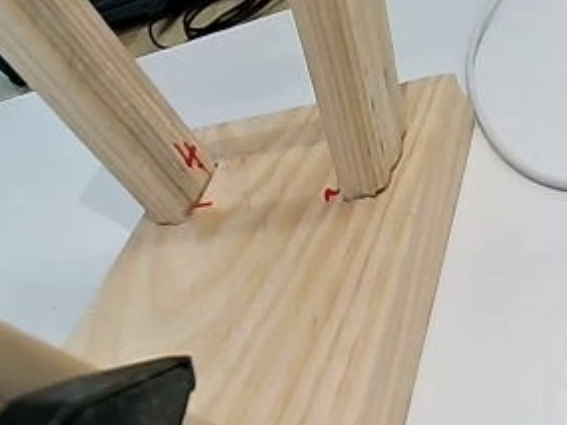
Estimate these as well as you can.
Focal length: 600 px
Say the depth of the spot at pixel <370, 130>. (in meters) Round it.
approx. 0.22 m

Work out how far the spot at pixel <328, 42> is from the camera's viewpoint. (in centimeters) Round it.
approx. 20 cm

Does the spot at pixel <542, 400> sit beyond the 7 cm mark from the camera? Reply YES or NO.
YES

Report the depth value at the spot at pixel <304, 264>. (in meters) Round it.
approx. 0.22 m

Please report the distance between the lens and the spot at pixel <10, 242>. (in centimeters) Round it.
approx. 40 cm

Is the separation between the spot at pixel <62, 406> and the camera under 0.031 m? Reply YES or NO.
NO

